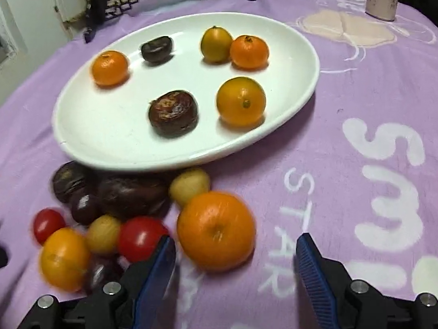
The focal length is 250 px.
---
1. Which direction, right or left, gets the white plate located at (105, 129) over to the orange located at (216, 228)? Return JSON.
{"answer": "right"}
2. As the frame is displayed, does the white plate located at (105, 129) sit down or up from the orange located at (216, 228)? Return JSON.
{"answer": "up"}
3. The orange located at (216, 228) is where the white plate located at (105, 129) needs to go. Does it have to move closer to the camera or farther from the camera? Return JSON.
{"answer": "closer"}
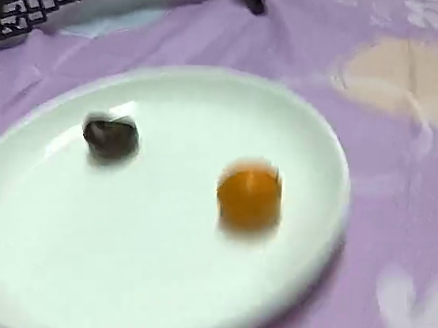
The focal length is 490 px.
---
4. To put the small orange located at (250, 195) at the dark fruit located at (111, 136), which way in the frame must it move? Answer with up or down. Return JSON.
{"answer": "up"}
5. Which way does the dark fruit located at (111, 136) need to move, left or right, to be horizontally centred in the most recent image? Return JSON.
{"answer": "right"}
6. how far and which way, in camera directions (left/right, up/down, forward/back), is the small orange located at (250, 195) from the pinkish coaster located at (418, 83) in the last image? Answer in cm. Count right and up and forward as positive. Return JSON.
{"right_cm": -17.4, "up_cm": -10.8, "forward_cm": -10.3}
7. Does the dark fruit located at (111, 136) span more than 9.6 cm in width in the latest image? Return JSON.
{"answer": false}
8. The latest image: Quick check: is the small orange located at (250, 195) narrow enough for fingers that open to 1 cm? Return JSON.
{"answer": false}
